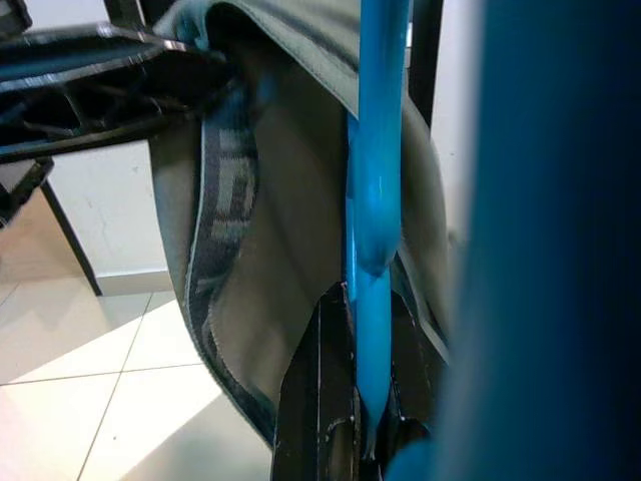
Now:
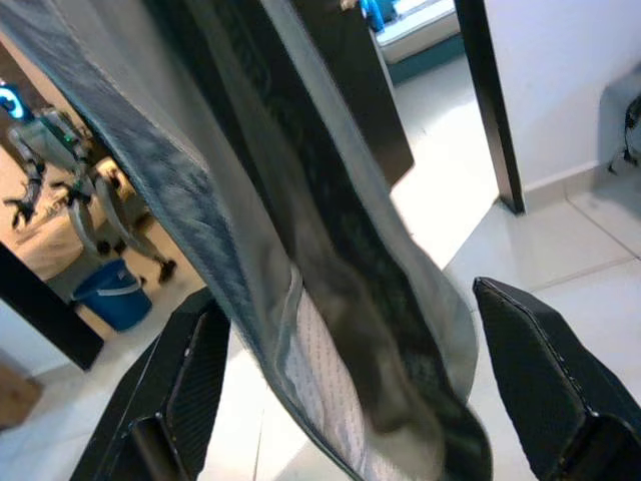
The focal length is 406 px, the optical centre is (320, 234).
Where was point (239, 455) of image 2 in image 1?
[73, 457]
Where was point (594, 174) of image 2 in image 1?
hidden
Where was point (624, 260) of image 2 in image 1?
hidden
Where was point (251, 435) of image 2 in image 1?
[94, 436]
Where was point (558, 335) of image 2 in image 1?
on the gripper
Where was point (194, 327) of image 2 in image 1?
on the gripper
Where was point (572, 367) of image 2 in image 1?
on the gripper
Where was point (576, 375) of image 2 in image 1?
on the gripper
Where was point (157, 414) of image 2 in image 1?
on the gripper
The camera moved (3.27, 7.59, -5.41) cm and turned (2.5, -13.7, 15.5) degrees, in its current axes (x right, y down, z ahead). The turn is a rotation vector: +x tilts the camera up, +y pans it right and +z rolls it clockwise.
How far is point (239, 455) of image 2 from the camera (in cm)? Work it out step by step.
Match in image 1: (73, 457)
Lens distortion: small
Corrected for the turn = (73, 457) rotated by (-2.5, 13.7, -15.5) degrees = (249, 501)
Parallax in y = 501 − 455 = 46 px
Pixels from centre = 501 − 234 = 267 px
Depth = (focal length × move down − pixels from centre × move ahead) ÷ parallax = (406 × 7.59 − 267 × (-5.41)) ÷ 46 = (3081.54 − (-1444.47)) ÷ 46 = 4526.01 ÷ 46 = 98.4 cm
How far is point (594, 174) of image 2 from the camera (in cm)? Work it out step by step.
Match in image 1: hidden, so can't triangulate
Depth ≈ 112.8 cm
